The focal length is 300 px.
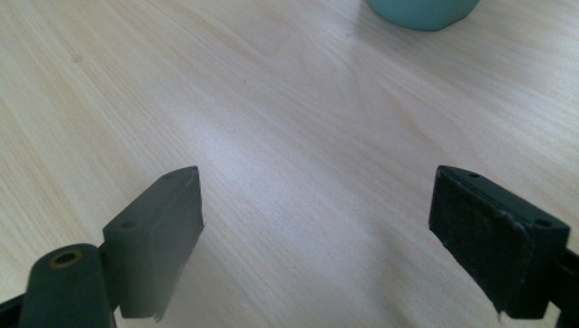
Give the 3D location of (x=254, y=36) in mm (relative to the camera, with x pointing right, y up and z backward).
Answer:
(-21, 78, -182)

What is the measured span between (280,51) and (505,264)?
151mm

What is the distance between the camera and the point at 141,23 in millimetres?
189

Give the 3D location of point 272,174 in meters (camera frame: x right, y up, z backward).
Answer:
(-0.008, -0.005, -0.138)

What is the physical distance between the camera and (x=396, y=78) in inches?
6.52

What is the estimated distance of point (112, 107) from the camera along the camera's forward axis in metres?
0.16

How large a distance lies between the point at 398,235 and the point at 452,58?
115 mm

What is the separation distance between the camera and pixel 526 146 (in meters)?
0.15

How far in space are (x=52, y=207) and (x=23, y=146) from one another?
41mm

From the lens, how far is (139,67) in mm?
170

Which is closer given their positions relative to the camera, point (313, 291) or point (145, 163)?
point (313, 291)

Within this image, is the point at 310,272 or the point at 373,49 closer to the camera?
the point at 310,272

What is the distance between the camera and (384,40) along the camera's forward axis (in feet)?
0.59

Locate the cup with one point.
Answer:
(421, 12)

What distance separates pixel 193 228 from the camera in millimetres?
90

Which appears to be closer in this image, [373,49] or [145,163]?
[145,163]

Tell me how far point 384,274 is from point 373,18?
155 mm

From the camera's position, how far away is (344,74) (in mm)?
167
